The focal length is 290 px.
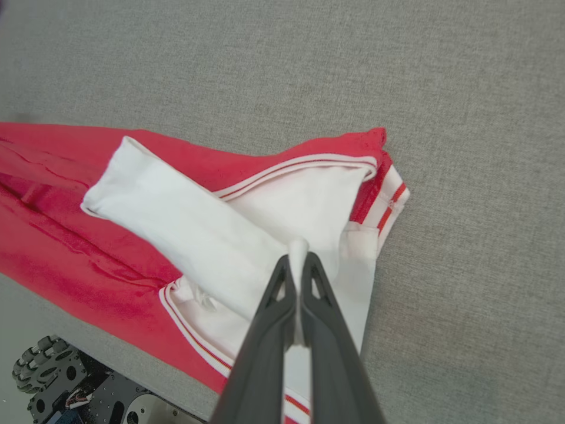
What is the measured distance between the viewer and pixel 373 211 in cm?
16.2

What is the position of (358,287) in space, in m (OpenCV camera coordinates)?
(0.039, 0.039, 0.150)

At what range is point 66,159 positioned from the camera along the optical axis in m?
0.240

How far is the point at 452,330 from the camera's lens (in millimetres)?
151

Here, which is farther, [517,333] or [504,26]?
[504,26]

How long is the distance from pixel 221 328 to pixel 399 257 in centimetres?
11.5

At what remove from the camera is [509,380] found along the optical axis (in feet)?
0.458

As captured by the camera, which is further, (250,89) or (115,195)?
(250,89)

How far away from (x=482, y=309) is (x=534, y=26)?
0.575 ft

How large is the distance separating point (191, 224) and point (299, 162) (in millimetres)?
64

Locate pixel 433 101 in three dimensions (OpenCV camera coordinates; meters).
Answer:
(0.091, -0.067, 0.172)

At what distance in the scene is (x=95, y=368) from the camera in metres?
0.226

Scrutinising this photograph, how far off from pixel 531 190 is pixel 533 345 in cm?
8.0

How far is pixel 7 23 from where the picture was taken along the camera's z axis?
0.347 metres

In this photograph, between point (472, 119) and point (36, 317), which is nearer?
point (472, 119)

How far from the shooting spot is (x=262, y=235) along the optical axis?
0.418 feet

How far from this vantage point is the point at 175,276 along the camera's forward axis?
199 mm
